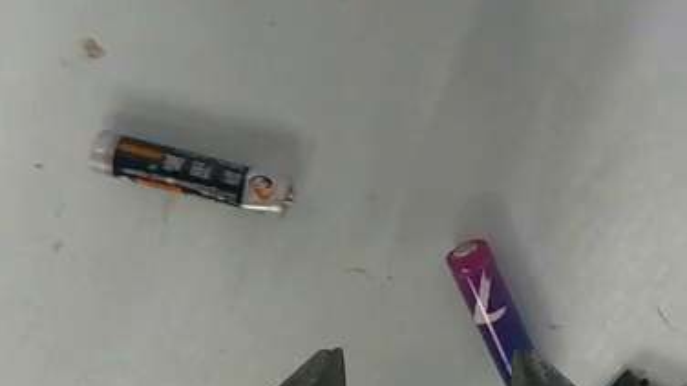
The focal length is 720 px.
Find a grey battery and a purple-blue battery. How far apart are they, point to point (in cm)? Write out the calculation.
Grey battery: pixel (154, 165), depth ~ 15.2 cm
Purple-blue battery: pixel (474, 268), depth ~ 16.2 cm
Difference in the image plane ~ 7.2 cm
Depth difference = 16.2 - 15.2 = 1.0 cm
Straight-line distance = sqrt(difference in the image plane**2 + depth difference**2) = sqrt(7.2**2 + 1.0**2) = 7.3 cm
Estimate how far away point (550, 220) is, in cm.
16.4
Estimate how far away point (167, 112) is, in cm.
15.7
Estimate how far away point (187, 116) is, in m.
0.157
